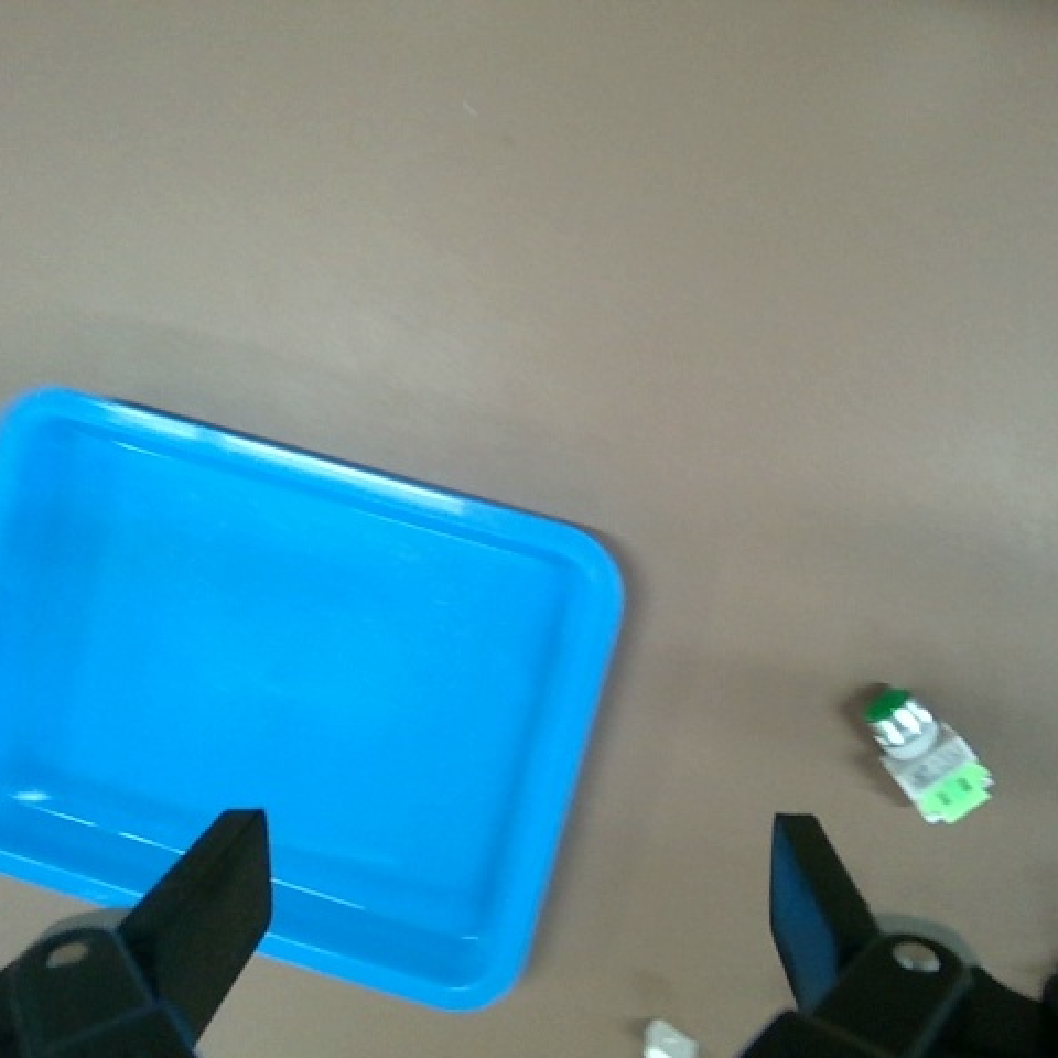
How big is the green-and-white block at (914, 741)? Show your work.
Real size ≈ 6.7 cm
Edge pixels: (880, 697), (969, 812)
Size in pixels = sqrt((969 - 880)^2 + (812 - 697)^2) = 145 px
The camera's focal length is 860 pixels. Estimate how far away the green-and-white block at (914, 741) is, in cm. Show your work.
Distance = focal length * real size / size in pixels = 860 * 6.7 / 145 = 39.7 cm
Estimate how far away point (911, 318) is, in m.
0.417
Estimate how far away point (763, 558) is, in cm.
43.5
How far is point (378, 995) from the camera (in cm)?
47.7
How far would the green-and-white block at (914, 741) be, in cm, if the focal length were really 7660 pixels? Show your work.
Distance = focal length * real size / size in pixels = 7660 * 6.7 / 145 = 353.9 cm
